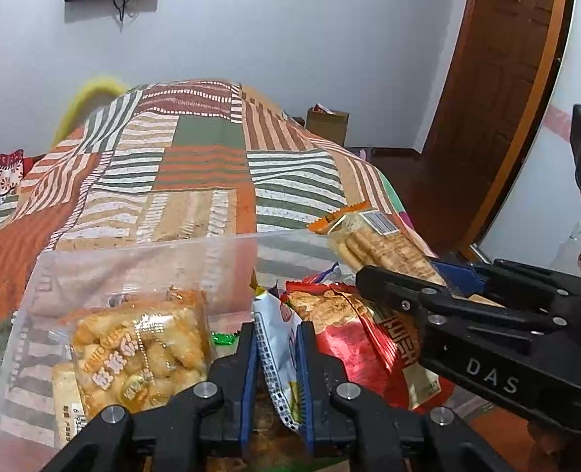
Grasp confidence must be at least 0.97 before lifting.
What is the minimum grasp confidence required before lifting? The minimum grasp confidence is 0.97.
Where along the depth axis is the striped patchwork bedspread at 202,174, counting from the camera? Approximately 13.8 in.
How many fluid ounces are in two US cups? 16 fluid ounces
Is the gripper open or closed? It looks mostly closed.
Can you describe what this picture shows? A black gripper reaches into a clear plastic bin of packaged items, with a patchwork-covered bed and a brown door behind it.
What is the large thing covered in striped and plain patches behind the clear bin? It is a bed with a patchwork bedspread over it.
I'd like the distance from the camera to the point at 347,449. I'd say 2.3 in.
